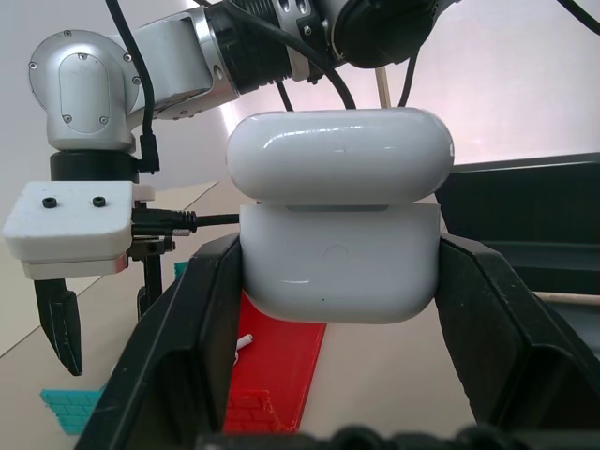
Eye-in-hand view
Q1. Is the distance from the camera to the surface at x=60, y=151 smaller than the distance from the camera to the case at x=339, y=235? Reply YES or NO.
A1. NO.

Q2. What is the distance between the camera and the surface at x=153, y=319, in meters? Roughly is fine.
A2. 0.06 m.

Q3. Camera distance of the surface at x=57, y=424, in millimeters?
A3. 216 mm.

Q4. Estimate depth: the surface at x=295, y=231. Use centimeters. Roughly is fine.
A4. 9 cm.

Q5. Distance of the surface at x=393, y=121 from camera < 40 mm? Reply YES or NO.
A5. NO.

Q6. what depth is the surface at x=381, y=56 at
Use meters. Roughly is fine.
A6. 0.23 m.

